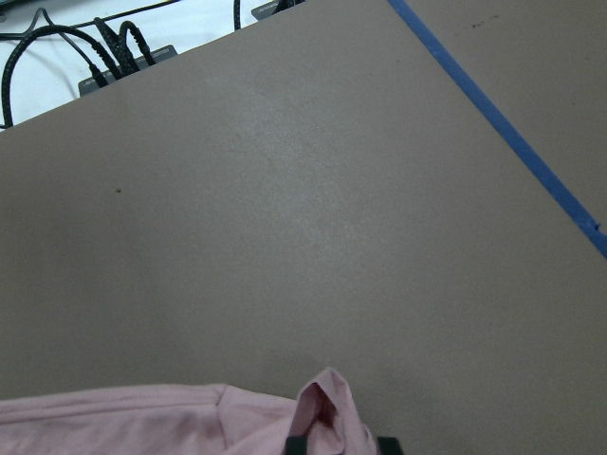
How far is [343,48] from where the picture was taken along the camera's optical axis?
287 mm

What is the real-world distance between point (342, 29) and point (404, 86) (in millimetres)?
62

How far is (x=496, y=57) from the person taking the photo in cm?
27.8

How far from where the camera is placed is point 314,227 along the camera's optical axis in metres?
0.238

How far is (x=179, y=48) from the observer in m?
0.416

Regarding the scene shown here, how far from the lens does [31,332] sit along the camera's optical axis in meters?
0.222

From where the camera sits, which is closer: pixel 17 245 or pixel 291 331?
pixel 291 331

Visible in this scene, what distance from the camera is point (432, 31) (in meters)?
0.289

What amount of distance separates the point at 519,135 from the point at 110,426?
26.3 centimetres

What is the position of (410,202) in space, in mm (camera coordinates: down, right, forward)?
(-13, 58, 240)

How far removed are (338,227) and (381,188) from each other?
0.034 metres

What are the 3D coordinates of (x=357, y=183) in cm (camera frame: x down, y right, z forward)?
(-2.4, 2.9, 24.7)

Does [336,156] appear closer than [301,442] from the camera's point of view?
No

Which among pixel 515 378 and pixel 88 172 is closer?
pixel 515 378

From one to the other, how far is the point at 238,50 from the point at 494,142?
6.80 inches

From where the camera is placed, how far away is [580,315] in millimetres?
211

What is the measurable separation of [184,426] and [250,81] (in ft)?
0.661

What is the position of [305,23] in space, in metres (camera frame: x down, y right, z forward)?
(-0.138, 0.001, 0.299)

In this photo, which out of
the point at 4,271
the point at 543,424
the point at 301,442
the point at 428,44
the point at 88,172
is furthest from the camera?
the point at 428,44

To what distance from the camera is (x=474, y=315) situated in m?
0.214

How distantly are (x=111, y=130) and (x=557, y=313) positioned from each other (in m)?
0.269

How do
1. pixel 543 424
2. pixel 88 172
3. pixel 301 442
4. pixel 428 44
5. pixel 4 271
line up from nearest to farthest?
pixel 301 442, pixel 543 424, pixel 4 271, pixel 88 172, pixel 428 44

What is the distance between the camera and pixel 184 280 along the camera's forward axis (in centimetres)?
22.9
